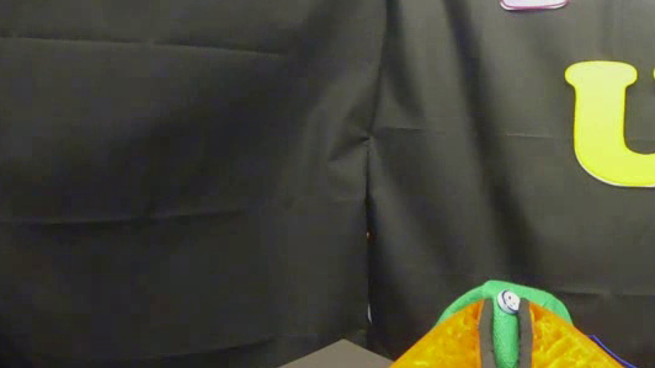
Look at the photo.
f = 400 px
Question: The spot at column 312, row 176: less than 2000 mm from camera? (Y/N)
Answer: Y

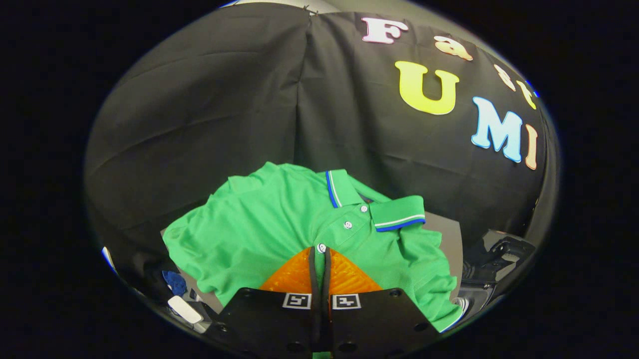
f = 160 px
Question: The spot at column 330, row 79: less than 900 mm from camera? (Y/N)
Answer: Y

